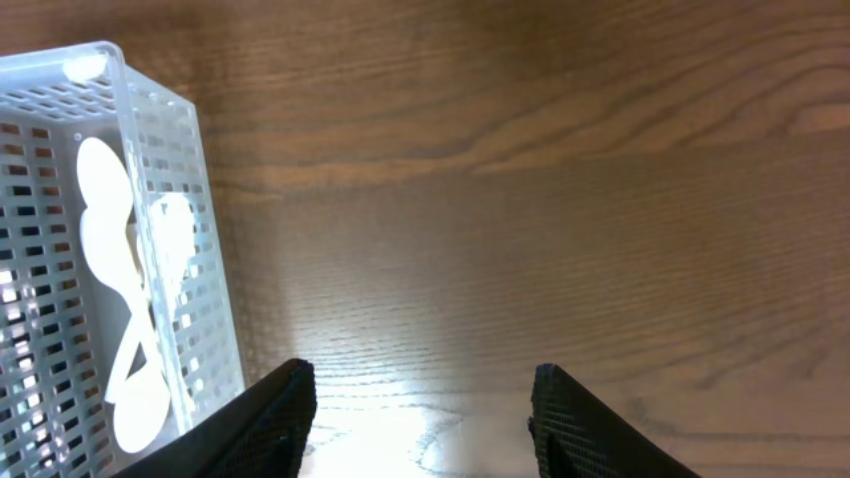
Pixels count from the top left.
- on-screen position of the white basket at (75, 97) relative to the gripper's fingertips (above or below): Above.
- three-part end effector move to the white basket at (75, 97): Left by 22 cm, up by 4 cm, forward by 21 cm.
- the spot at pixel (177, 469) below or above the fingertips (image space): Below.
